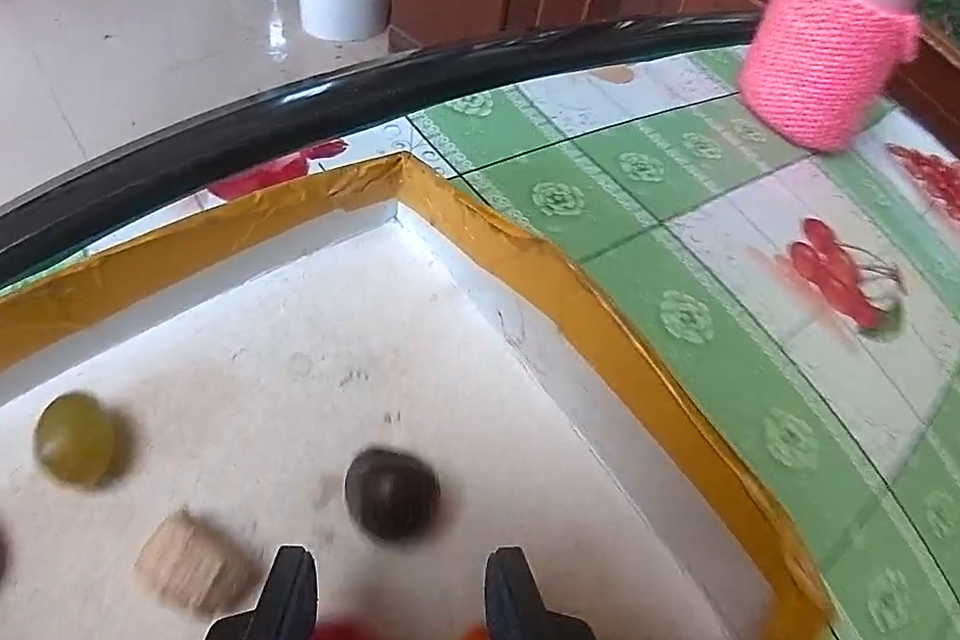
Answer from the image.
For a two-finger grasp, how wide is the dark round fruit seen at (391, 493)?
=> about 24 mm
how far away is the pink knitted sleeve seen at (821, 57) from the camera in this shot
=> about 226 mm
Please report the distance between the lens and the dark round fruit seen at (391, 493).
=> about 151 mm
